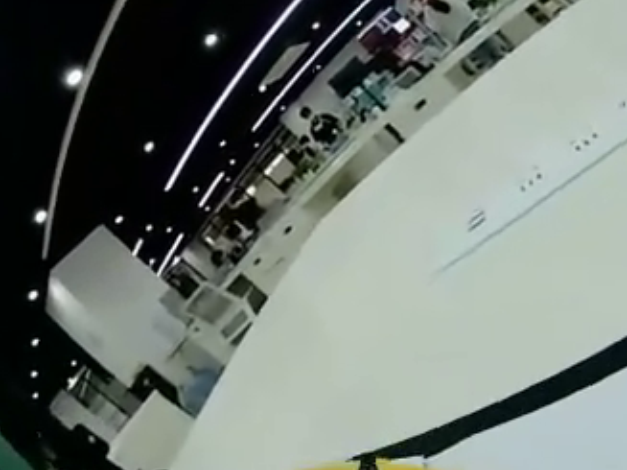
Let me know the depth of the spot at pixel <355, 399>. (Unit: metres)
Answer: approximately 0.214 m
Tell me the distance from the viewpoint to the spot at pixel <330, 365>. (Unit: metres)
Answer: approximately 0.284 m
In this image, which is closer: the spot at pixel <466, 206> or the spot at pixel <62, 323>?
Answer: the spot at pixel <466, 206>
